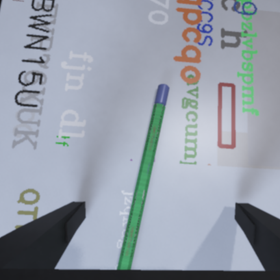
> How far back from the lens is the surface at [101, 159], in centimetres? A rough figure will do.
15 centimetres.
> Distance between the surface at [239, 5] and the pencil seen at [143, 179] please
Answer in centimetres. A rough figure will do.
approx 15 centimetres
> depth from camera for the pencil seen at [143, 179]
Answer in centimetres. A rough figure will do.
Its depth is about 14 centimetres.
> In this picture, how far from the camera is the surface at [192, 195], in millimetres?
Maybe 142 millimetres.
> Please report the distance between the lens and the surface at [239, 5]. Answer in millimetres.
The surface at [239, 5] sits about 169 millimetres away.
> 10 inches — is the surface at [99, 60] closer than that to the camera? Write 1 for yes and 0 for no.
1
